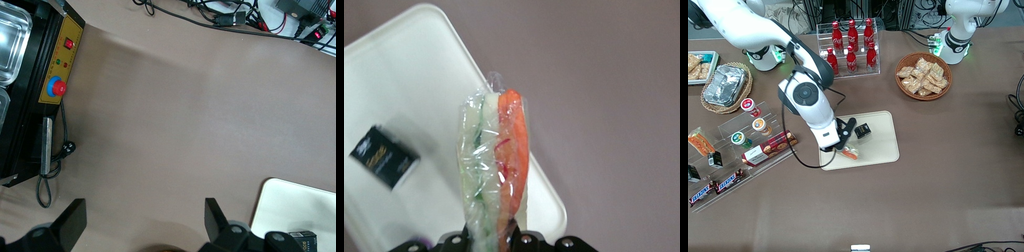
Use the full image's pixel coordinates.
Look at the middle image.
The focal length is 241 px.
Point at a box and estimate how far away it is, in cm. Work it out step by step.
Pixel: (383, 157)
Edges: (362, 138), (408, 174)
Size in the image = sqrt((408 - 362)**2 + (174 - 138)**2) = 58 px
Real size ~ 7.3 cm
Distance from the camera = focal length * real size / size in the image = 241 * 7.3 / 58 = 30.3 cm
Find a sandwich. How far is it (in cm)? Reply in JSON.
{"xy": [494, 185], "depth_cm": 13.6}
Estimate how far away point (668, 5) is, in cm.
35.8
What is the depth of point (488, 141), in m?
0.149
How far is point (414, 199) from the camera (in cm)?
33.8
